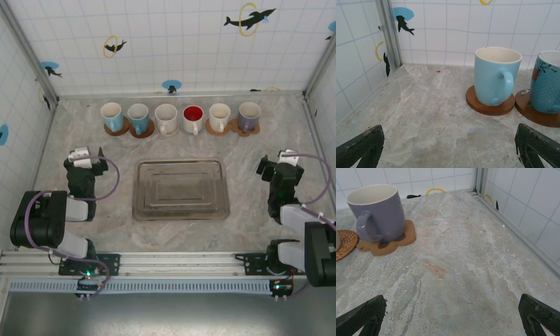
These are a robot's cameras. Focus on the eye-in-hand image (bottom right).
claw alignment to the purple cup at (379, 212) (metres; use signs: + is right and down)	-0.120, -0.034
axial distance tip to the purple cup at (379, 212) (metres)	0.160
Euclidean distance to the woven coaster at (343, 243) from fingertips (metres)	0.295
